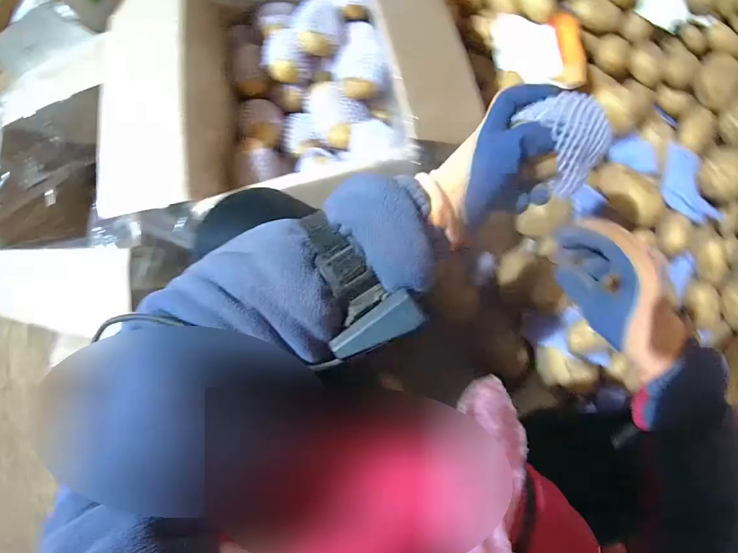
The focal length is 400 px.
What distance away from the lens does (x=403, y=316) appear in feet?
0.907

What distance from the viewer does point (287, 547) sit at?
0.611ft

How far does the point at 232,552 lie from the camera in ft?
0.536

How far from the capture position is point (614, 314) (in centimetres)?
26.1

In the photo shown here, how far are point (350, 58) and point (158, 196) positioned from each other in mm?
373

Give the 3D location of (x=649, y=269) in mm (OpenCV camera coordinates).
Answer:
(209, -1, 237)

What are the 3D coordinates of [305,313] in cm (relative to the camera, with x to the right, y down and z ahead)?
(-4.3, 2.5, 26.4)

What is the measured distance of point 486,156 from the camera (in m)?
0.269

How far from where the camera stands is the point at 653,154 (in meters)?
0.534

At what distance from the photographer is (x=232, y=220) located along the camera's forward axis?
1.261 ft

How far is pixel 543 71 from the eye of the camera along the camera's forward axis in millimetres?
619

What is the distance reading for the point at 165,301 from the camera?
10.43 inches

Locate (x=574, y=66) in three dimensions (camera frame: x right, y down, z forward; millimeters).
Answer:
(348, -322, 506)
